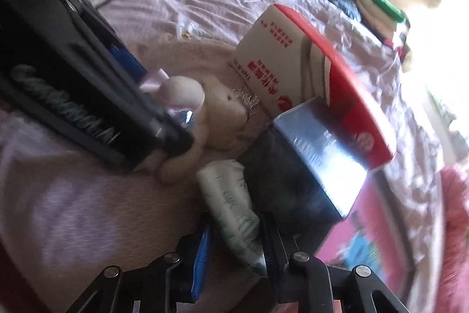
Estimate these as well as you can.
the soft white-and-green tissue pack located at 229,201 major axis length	0.061 metres
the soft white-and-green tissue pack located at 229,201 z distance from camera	0.104 metres
